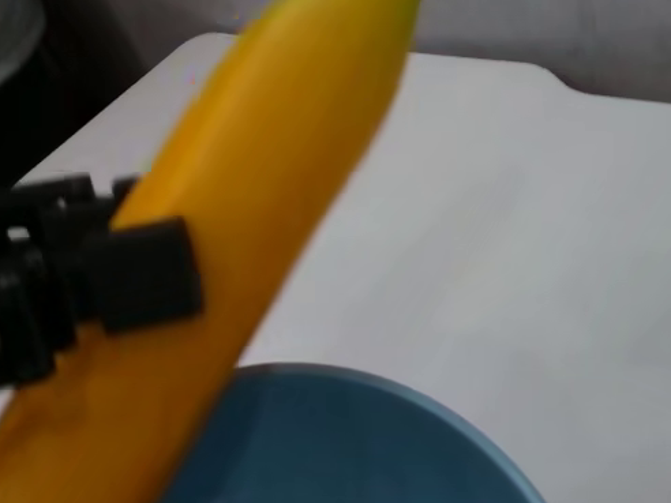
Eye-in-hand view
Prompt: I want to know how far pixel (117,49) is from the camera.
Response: 88.4 centimeters

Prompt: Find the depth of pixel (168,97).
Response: 68.8 centimeters

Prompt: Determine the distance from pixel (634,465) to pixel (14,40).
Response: 67.7 centimeters

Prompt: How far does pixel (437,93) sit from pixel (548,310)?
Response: 20.9 centimeters

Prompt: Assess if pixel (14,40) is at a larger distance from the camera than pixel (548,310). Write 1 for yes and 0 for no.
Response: 1

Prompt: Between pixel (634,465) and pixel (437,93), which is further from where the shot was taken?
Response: pixel (437,93)

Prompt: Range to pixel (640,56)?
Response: 46.2 centimeters

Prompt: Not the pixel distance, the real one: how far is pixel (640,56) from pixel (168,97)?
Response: 38.4 centimeters

